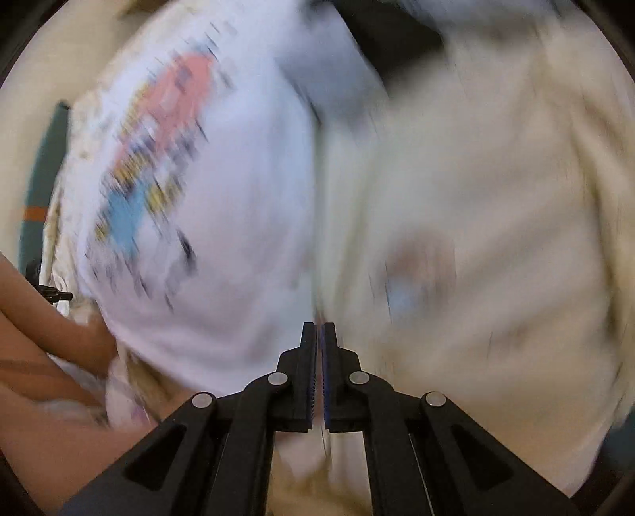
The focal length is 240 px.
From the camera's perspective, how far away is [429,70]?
0.12m

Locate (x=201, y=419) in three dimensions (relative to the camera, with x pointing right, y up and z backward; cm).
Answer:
(-3.5, -4.8, -5.8)

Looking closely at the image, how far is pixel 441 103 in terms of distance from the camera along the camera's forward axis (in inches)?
4.72

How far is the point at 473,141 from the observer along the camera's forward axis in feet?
0.36

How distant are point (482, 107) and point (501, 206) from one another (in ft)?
0.23

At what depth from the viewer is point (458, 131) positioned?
116 millimetres

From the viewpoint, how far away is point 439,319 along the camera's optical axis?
0.426 ft

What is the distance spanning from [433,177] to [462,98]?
2.65 inches

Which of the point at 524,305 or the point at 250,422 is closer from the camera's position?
the point at 250,422

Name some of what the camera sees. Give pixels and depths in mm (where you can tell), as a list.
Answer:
- cream bedsheet [495,198]: 107 mm
- T-shirt [237,237]

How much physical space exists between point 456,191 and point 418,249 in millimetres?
42

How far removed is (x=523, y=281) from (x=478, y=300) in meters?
0.03

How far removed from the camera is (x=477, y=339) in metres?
0.12

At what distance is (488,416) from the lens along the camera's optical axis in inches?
4.20

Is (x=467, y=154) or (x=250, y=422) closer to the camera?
(x=250, y=422)

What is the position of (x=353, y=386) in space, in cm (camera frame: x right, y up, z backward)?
(1.3, -4.2, -7.6)

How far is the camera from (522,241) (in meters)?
0.10

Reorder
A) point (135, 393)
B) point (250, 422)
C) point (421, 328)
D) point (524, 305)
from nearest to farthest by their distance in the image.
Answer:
point (250, 422)
point (524, 305)
point (421, 328)
point (135, 393)
